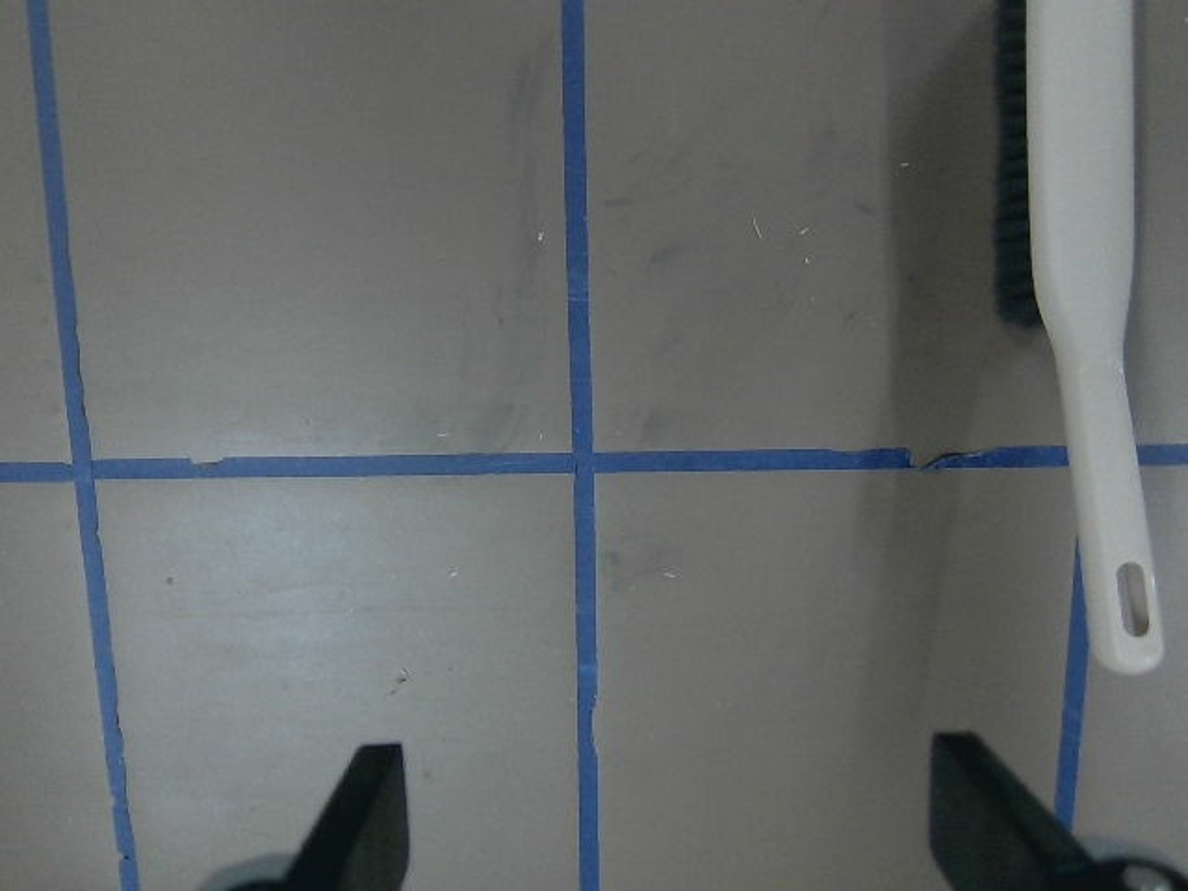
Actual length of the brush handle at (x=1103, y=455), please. approximately 12.1 cm
